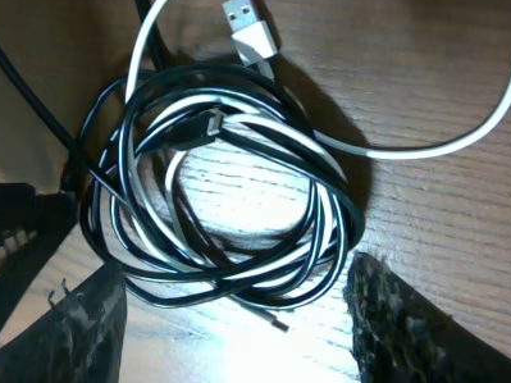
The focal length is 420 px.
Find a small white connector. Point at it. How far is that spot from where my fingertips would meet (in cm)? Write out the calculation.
Where the fingertips would meet: pixel (225, 303), depth ≈ 9.5 cm
Small white connector: pixel (251, 36), depth ≈ 15.7 cm
Ahead = object depth − fingertip depth = 15.7 − 9.5 = 6.2 cm
Right of the fingertips ≈ 1.0 cm
Down from the fingertips ≈ -7.8 cm
Straight-line distance = √(ahead² + right² + down²) = √(6.2² + 1.0² + (-7.8)²) = 10.0 cm
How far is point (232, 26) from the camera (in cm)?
15.9
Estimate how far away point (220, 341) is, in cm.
20.9
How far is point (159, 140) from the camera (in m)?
0.165
